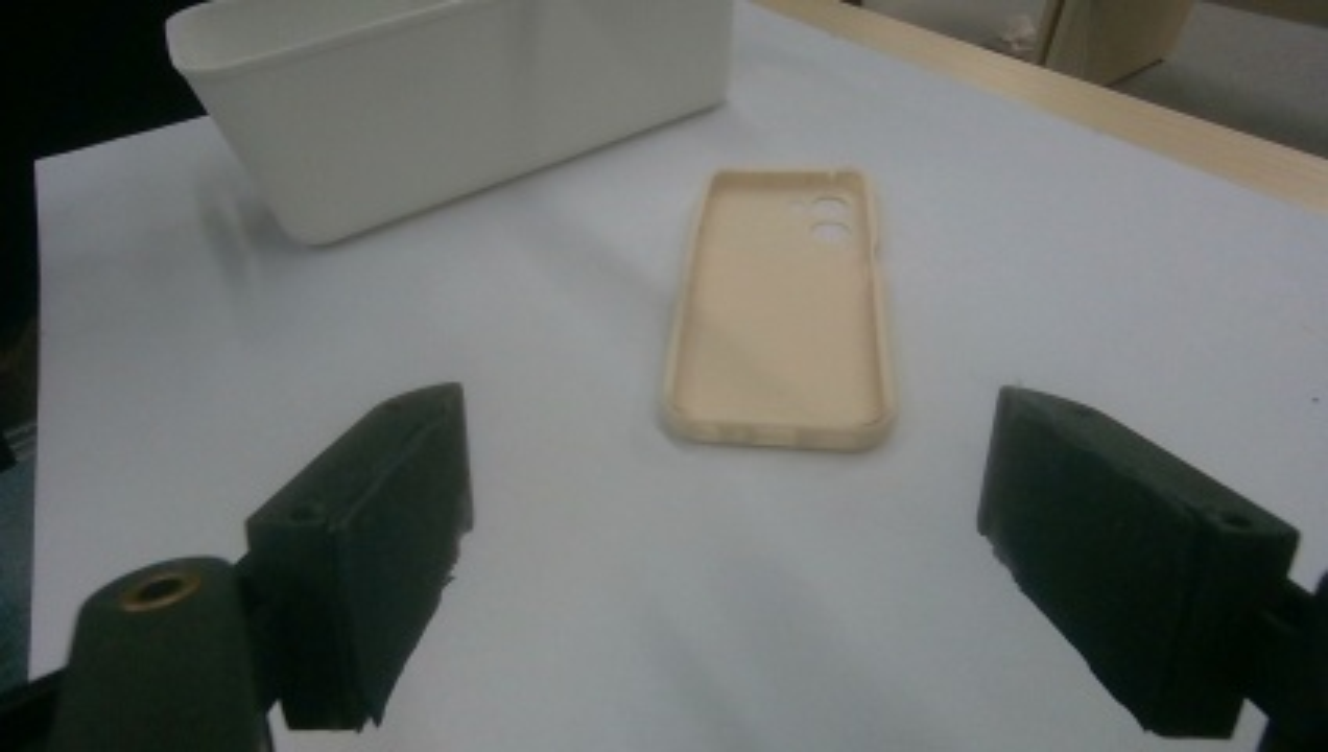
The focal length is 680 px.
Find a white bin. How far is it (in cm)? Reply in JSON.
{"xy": [455, 95], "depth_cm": 32.2}
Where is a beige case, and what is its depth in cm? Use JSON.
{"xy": [784, 308], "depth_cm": 28.3}
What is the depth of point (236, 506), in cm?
23.5
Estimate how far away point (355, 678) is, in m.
0.066
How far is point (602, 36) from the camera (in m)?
0.341
